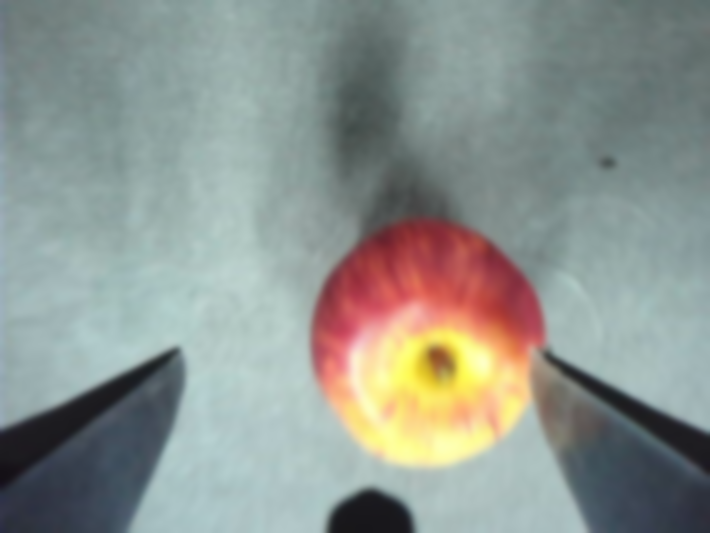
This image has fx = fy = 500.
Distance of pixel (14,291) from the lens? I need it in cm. It's roughly 23.2 cm from the lens.
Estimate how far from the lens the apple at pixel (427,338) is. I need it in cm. 13.8 cm or so.
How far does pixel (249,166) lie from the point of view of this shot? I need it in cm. Roughly 20.9 cm.
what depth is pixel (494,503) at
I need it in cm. Pixel (494,503) sits about 22.3 cm away.
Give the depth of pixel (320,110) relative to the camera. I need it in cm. Looks like 20.2 cm.
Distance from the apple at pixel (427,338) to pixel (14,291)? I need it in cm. Close to 20.2 cm.
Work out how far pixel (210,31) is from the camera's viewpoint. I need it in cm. Maybe 20.1 cm.
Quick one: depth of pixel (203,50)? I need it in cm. The camera is 20.3 cm from pixel (203,50).
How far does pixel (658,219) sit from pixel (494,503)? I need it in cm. roughly 13.9 cm
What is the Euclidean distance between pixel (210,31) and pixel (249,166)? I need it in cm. Around 5.4 cm, point to point.
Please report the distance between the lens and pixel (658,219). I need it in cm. It's about 19.4 cm away.
